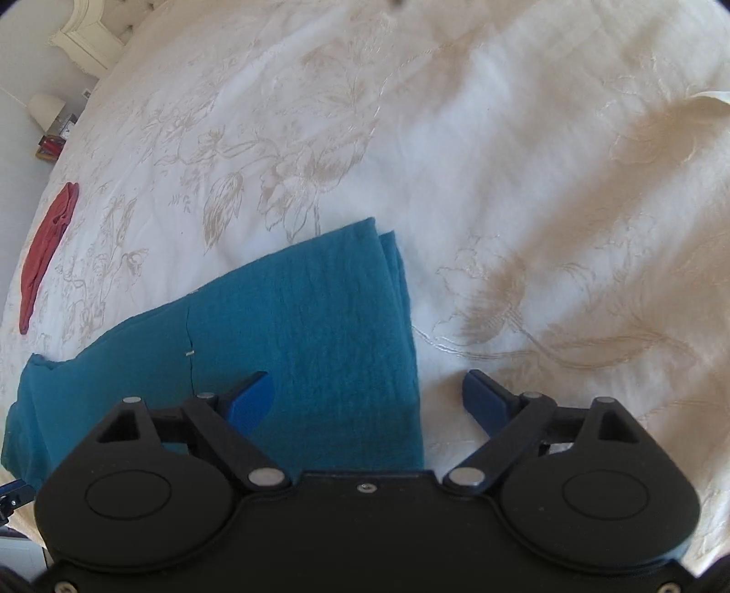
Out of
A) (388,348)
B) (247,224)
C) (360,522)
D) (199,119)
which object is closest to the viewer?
(360,522)

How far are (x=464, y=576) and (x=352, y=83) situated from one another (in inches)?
10.71

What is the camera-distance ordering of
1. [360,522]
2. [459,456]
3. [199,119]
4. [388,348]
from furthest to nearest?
1. [199,119]
2. [388,348]
3. [459,456]
4. [360,522]

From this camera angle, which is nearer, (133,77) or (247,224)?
(247,224)

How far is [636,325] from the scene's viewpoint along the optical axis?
4.20 inches

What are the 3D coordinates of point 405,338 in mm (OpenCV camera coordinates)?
(16, 17, 148)

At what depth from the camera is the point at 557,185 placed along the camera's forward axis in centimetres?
13.7

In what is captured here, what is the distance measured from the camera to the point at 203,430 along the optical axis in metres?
0.071

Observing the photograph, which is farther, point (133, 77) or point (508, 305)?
point (133, 77)

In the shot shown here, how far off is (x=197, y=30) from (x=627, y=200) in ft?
3.071

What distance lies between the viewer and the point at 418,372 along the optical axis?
0.474 ft

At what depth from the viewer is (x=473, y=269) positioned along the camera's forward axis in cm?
14.9

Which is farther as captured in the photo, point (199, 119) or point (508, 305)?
point (199, 119)

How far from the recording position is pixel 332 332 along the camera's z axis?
0.159 metres

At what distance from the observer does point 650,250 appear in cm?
10.7

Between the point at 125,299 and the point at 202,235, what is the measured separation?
0.398ft

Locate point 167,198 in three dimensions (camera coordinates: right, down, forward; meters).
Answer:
(-0.203, -0.102, 0.288)

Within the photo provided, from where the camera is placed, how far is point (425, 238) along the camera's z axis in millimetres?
166

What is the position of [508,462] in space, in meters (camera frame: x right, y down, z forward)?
(0.029, 0.033, 0.061)

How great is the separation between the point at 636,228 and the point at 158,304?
32.3 cm

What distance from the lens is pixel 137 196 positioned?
32.5 cm

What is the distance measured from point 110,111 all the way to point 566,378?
1.091m

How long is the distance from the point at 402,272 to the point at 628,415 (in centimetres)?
11.9
